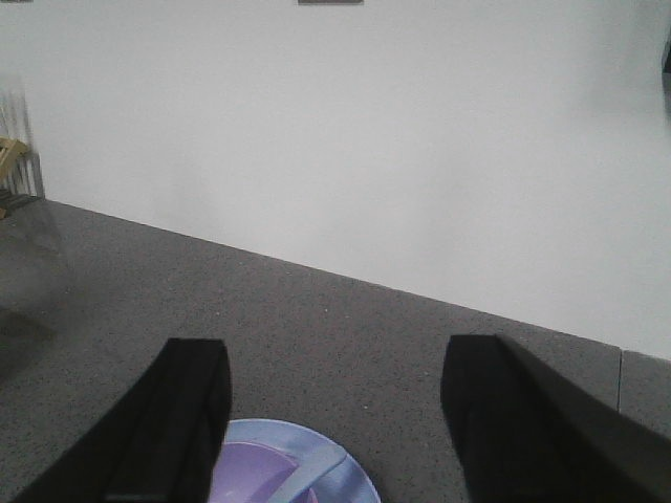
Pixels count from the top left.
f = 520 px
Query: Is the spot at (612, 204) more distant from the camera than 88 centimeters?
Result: No.
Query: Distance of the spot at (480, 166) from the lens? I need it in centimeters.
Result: About 58.4 centimeters.
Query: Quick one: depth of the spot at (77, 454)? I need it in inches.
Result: It's 2.9 inches away.
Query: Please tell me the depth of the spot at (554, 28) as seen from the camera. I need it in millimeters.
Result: Somewhere near 495 millimeters.
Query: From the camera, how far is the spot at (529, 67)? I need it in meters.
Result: 0.519 meters from the camera.
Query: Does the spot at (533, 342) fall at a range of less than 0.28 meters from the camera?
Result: No.
